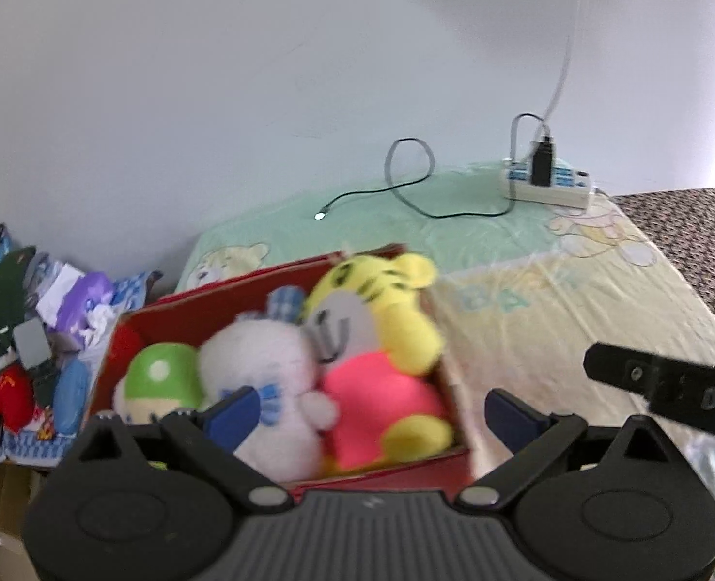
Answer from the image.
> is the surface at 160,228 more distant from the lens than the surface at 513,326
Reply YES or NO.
YES
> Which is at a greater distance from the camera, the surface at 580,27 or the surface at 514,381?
the surface at 580,27
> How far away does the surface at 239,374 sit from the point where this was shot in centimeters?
~20.4 centimeters
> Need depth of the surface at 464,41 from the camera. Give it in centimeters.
~49.6 centimeters
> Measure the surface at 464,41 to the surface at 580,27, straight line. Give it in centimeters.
~25.9 centimeters
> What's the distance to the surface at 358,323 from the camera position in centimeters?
~23.0 centimeters
